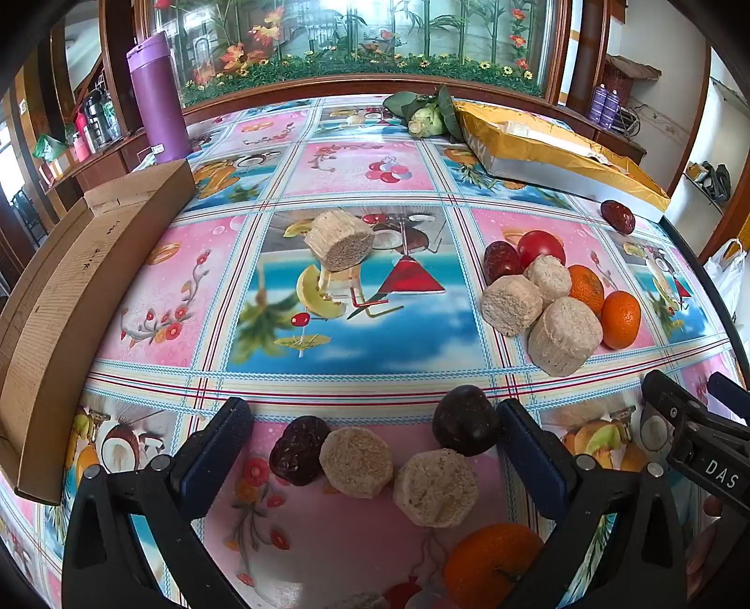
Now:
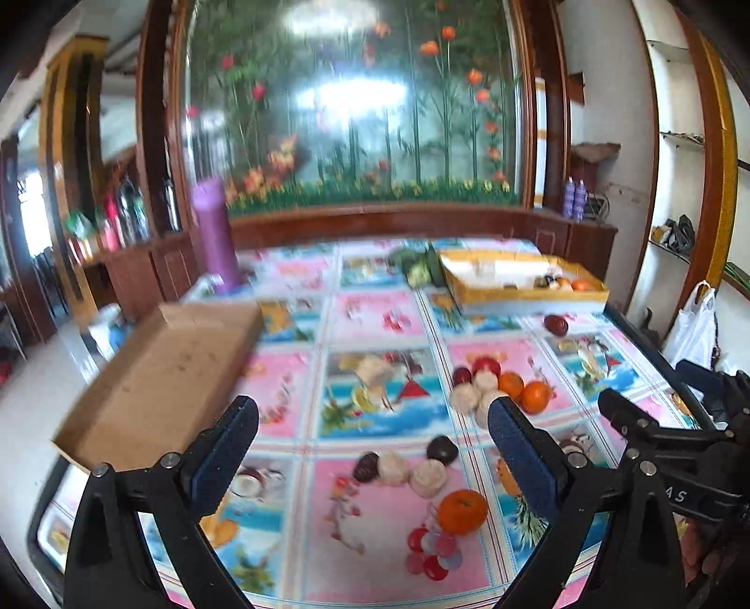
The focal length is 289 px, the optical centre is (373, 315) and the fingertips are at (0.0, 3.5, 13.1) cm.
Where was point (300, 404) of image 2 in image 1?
[209, 301]
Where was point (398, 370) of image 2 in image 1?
[386, 241]
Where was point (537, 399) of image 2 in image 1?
[628, 325]
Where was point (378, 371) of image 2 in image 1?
[348, 240]
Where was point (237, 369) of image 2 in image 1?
[141, 254]
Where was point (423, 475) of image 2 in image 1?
[423, 490]
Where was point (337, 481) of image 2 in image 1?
[247, 468]
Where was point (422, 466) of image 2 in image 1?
[422, 468]
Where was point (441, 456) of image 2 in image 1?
[469, 440]
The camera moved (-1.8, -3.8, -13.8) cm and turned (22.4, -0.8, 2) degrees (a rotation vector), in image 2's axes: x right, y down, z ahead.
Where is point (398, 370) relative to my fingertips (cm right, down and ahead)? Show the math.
In image 1: (386, 241)
Lens distortion: too large to triangulate
Depth ≈ 31.8 cm
Right of the camera ≈ 2.8 cm
Down from the camera ≈ 6.2 cm
Offset = (right, down, depth) - fingertips = (2.8, 6.2, 31.8) - (0.0, 3.5, 13.1) = (2.8, 2.7, 18.7) cm
Would the fingertips close on that exact spot? no
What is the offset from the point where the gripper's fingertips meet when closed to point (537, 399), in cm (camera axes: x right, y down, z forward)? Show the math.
In image 1: (628, 325)
Lens distortion: too large to triangulate
Depth ≈ 23.6 cm
Right of the camera ≈ 15.7 cm
Down from the camera ≈ 8.1 cm
Offset = (right, down, depth) - fingertips = (15.7, 8.1, 23.6) - (0.0, 3.5, 13.1) = (15.7, 4.6, 10.5) cm
Would the fingertips close on that exact spot? no
